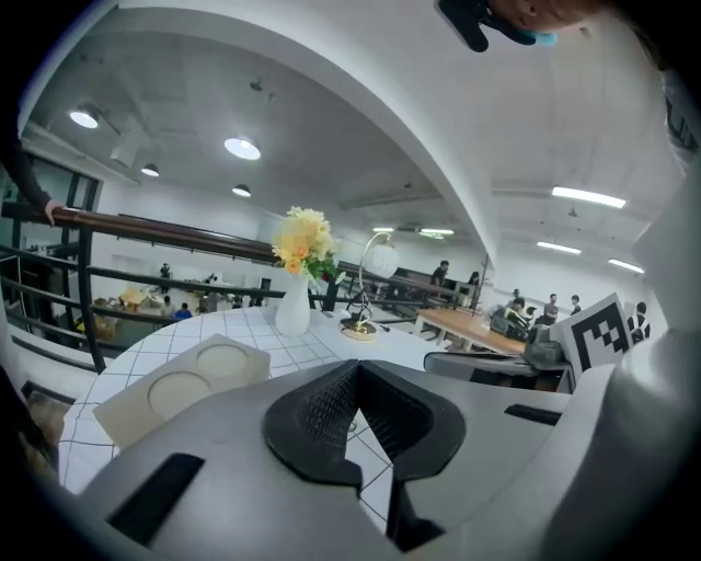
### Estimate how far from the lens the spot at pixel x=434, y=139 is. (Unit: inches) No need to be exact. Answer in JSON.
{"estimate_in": 47}

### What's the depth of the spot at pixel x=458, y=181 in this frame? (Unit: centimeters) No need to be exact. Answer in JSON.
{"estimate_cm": 163}

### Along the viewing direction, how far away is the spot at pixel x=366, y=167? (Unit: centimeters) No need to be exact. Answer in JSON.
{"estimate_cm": 341}

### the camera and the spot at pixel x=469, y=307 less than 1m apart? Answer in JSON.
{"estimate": false}

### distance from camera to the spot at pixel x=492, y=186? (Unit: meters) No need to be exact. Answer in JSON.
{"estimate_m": 2.68}

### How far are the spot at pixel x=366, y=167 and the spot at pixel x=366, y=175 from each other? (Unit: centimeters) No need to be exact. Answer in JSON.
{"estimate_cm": 37}

